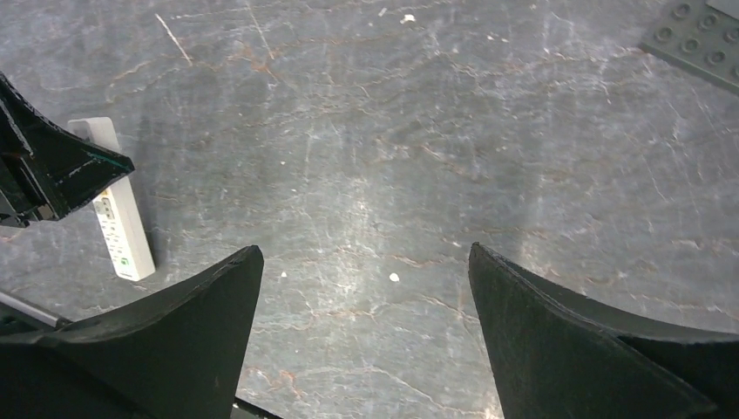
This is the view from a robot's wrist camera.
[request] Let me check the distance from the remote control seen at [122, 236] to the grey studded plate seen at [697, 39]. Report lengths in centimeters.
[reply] 45.7
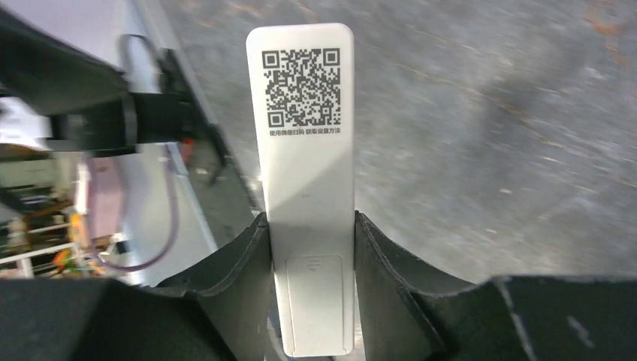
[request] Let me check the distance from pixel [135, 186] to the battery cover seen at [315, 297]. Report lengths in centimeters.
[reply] 61.3
